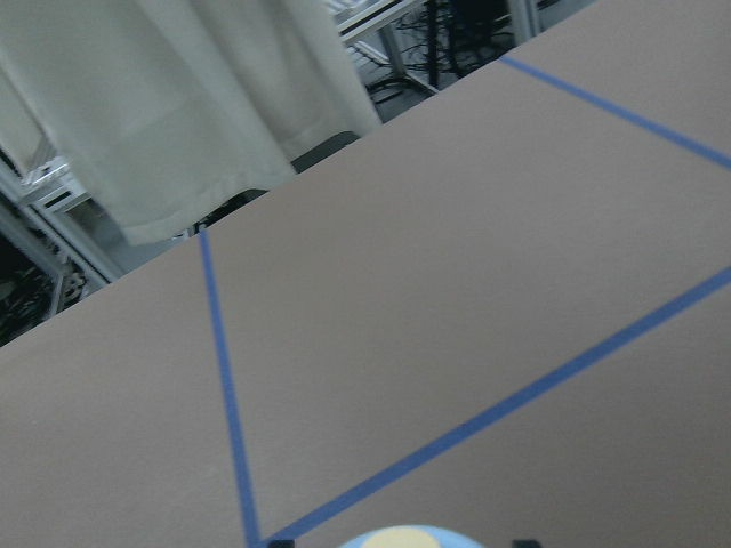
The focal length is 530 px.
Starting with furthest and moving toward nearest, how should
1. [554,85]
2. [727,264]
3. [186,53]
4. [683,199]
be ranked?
[186,53]
[554,85]
[683,199]
[727,264]

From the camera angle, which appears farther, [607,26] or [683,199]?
[607,26]

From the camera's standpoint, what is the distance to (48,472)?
44.7cm

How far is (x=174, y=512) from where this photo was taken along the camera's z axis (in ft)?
1.207

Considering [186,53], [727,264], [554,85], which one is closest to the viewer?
[727,264]

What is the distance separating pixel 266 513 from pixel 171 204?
3.227 feet

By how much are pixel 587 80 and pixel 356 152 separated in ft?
0.817

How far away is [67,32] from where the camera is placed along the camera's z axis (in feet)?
3.169

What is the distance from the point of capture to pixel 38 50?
960 millimetres

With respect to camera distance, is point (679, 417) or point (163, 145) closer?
point (679, 417)

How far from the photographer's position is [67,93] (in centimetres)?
101.0

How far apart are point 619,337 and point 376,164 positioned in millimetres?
328

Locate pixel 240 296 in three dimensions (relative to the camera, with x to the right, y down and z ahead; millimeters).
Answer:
(-120, 19, 508)

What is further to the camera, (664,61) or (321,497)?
(664,61)

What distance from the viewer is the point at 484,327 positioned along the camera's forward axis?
0.368 meters

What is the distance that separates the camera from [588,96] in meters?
0.501

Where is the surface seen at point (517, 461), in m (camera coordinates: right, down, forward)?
(0.085, 0.104, 0.296)

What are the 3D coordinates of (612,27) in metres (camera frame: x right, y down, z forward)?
(0.265, -0.267, 0.567)

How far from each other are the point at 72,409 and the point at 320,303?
0.257m

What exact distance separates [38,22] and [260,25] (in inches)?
15.64

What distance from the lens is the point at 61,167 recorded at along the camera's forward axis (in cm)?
112.9

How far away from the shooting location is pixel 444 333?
1.240 ft

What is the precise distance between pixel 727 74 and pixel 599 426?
34.4 cm
